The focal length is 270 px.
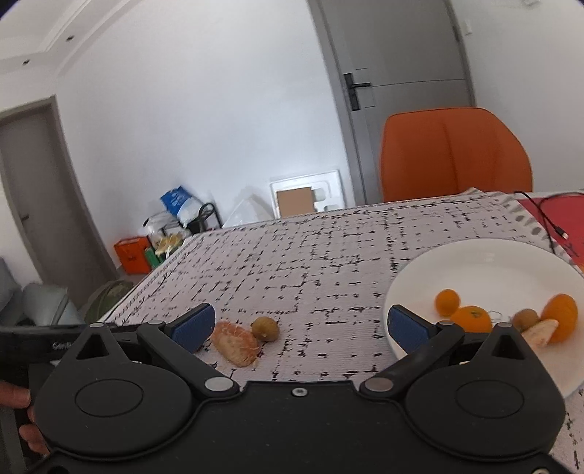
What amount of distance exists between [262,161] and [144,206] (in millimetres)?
1195

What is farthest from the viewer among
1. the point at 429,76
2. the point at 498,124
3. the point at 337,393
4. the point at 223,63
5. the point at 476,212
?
the point at 223,63

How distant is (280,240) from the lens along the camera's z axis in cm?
46.4

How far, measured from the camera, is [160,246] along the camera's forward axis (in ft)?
6.645

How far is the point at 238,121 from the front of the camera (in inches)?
65.03

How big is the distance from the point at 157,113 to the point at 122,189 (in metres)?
0.811

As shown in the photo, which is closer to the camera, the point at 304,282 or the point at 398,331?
the point at 398,331

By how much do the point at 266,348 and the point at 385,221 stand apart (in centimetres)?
28.2

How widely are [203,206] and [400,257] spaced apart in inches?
70.09

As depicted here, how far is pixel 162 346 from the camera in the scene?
7.0 cm

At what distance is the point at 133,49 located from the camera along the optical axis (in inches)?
57.48

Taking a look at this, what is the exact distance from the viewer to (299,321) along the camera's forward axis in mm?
275

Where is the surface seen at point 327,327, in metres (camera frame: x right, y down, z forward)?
(0.027, 0.084, 0.259)

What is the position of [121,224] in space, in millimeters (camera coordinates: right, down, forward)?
(-1742, -164, 2251)

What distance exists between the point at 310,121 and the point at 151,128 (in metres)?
1.245

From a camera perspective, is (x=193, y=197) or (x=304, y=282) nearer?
(x=304, y=282)

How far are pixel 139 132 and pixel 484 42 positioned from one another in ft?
7.977

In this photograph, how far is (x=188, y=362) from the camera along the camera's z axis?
64 millimetres

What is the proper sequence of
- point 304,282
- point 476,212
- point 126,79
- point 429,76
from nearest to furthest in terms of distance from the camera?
point 304,282, point 476,212, point 429,76, point 126,79

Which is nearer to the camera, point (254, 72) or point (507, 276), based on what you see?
point (507, 276)

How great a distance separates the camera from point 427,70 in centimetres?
125.0

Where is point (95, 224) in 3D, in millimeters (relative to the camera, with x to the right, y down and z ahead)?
(-2037, -174, 2151)

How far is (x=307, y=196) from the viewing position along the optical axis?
173.4 centimetres
